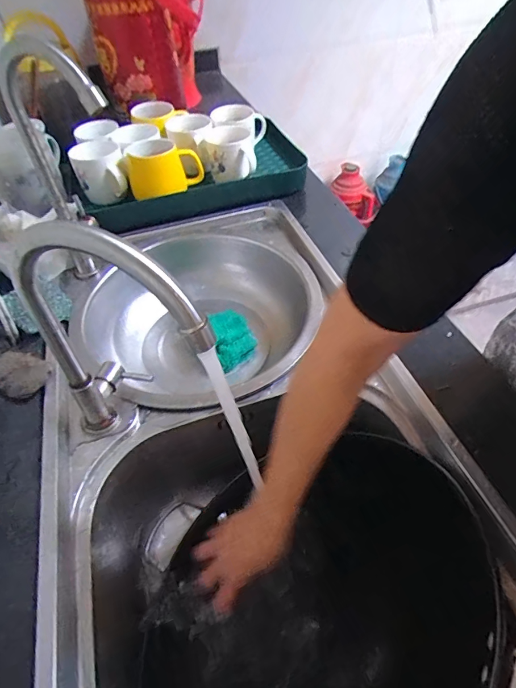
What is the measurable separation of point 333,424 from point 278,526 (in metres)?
0.126

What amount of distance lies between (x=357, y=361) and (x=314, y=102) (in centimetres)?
141.4

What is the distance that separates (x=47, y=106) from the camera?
78.9 centimetres

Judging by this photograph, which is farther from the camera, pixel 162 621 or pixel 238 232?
pixel 238 232

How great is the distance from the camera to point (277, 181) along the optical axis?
27.71 inches

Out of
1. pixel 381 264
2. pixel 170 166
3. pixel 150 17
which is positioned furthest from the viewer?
pixel 150 17

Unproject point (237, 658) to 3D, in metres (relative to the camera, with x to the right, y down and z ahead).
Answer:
(-0.021, 0.323, 0.424)

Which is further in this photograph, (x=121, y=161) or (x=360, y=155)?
(x=360, y=155)

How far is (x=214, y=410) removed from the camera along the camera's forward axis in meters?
0.471

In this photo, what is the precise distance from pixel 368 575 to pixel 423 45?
5.625 feet

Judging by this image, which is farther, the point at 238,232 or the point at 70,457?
the point at 238,232

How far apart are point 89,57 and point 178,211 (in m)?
0.751

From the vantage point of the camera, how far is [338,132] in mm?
1565

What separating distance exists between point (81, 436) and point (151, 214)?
382mm

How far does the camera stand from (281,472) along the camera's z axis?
1.324 ft

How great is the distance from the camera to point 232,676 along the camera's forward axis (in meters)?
0.413

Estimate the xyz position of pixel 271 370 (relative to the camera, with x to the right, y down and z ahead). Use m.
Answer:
(0.017, 0.032, 0.494)

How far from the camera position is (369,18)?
1.367 metres

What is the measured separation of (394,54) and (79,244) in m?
1.652

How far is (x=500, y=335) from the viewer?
1.635ft

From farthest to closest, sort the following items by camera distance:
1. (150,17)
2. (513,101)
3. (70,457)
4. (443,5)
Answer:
(443,5) > (150,17) > (70,457) > (513,101)

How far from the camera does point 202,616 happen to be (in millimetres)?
439

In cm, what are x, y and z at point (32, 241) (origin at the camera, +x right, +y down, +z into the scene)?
(-14.5, -6.6, 26.5)
